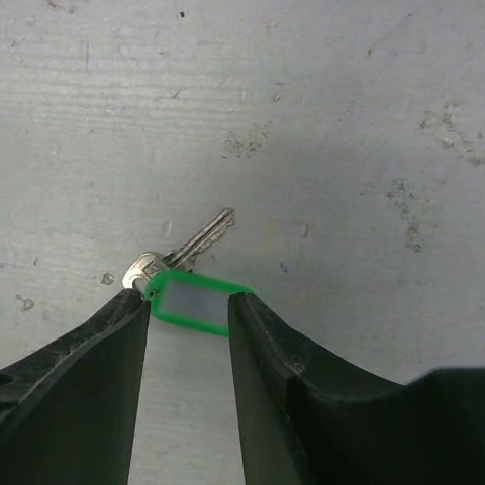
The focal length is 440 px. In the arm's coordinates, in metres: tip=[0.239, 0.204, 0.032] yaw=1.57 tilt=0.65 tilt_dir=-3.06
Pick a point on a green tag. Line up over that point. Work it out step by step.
Green tag: at (202, 287)
Spot straight below the gripper: (191, 272)
Gap right in the image ≈ 0.004 m
Gap up in the image ≈ -0.007 m
Image right, in the arm's axes = (cos(yaw), sin(yaw)) = (cos(1.57), sin(1.57)) = (0.001, 1.000)
Image up, in the arm's axes = (-sin(yaw), cos(yaw)) = (-1.000, 0.001)
Move = gap right × image right + gap up × image up = 0.004 × (0.001, 1.000) + (-0.007) × (-1.000, 0.001) = (0.007, 0.004) m
Goal = tip + move = (0.239, 0.204) + (0.007, 0.004) = (0.246, 0.208) m
Distance to move = √(0.007² + 0.004²) = 0.008 m
Lined up before the move (within 0.02 m)? 0.008 < 0.02, so yes
